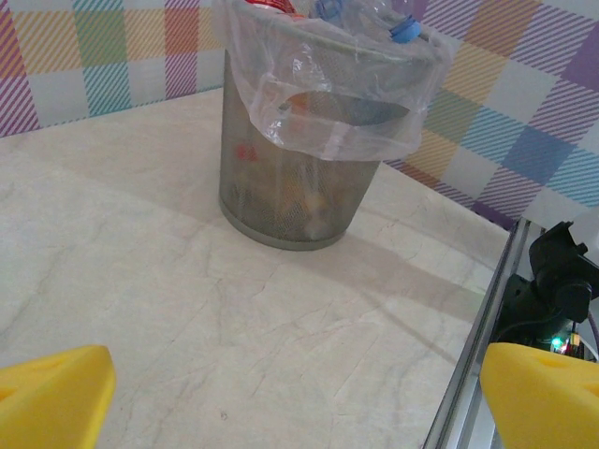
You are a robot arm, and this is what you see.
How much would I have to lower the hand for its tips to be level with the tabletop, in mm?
The drop is 270 mm.
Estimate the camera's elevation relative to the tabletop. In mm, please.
It's 355 mm up.
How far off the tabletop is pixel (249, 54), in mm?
It's 243 mm up.
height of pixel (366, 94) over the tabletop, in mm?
Its height is 242 mm.
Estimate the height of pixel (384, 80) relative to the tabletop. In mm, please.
Its height is 258 mm.
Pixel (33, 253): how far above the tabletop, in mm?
Its height is 0 mm.
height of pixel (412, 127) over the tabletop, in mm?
It's 218 mm up.
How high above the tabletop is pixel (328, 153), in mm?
It's 171 mm up.
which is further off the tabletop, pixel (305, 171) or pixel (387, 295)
It's pixel (305, 171).
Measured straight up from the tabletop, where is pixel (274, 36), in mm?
Its height is 265 mm.
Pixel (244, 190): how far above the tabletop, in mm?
It's 72 mm up.
